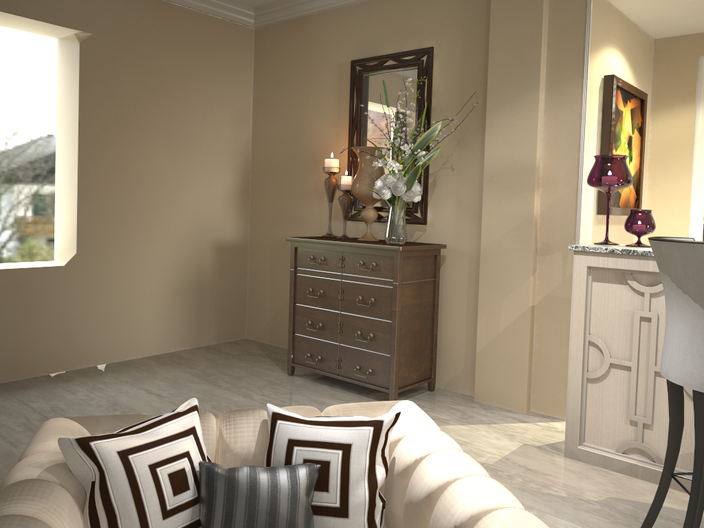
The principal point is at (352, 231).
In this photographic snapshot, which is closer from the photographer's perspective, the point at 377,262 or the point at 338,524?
the point at 338,524

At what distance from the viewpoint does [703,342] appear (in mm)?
1643

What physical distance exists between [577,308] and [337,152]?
1926 mm

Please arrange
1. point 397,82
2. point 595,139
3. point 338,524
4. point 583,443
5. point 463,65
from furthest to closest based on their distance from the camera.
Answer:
point 397,82 → point 463,65 → point 595,139 → point 583,443 → point 338,524

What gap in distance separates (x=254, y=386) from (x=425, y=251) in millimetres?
1190

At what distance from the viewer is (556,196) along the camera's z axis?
2969 millimetres

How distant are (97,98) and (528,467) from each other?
9.84 feet

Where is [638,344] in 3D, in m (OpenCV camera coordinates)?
(1.10, 0.44, 2.34)

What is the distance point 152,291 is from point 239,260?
722 mm

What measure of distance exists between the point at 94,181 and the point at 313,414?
9.00ft

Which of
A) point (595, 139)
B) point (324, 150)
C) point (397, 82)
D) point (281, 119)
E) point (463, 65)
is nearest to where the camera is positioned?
point (595, 139)

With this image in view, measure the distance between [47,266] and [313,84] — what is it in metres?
1.96

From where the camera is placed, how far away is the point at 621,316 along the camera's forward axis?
93.8 inches

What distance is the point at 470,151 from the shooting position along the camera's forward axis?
327 centimetres

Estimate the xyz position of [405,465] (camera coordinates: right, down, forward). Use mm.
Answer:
(103, 450, 1171)

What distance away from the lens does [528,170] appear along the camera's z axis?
3.00 m

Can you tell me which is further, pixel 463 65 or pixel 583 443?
pixel 463 65

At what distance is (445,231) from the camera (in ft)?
11.1

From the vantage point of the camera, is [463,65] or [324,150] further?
[324,150]

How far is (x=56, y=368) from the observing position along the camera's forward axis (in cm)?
345

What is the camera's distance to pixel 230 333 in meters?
4.39

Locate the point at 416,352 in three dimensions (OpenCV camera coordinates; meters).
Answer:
(0.34, 0.64, 3.21)

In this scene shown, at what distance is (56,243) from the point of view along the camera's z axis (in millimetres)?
3674
